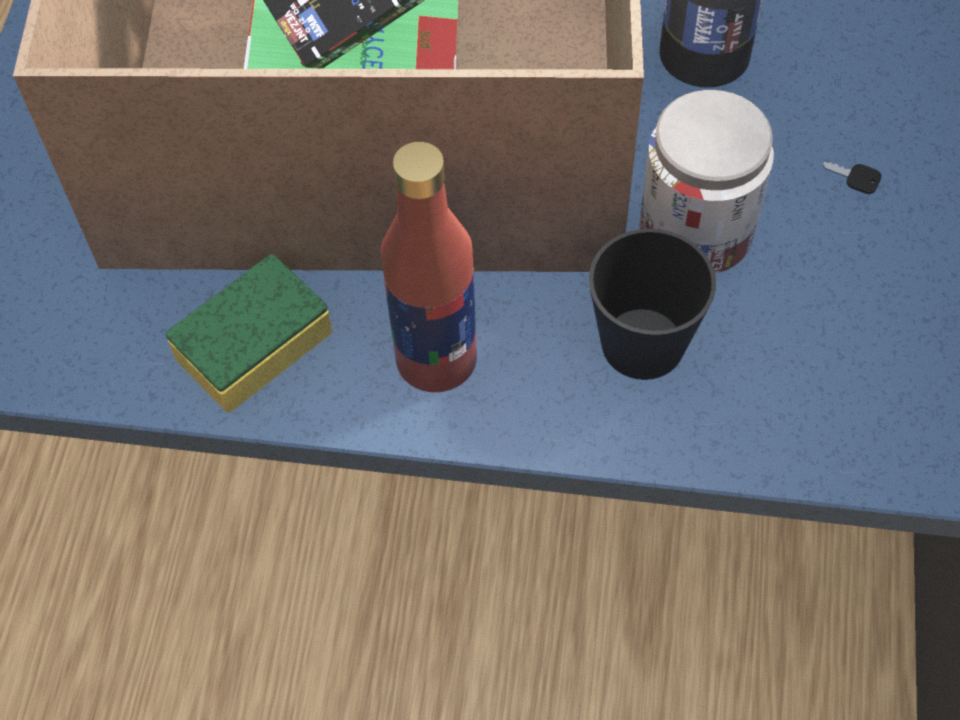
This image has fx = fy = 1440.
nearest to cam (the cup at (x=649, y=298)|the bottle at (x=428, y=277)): the bottle
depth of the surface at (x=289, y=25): 1039mm
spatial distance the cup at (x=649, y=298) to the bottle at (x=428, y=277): 212mm
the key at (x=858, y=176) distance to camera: 1134mm
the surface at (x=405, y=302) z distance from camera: 950mm
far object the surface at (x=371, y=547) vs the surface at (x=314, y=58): the surface at (x=371, y=547)
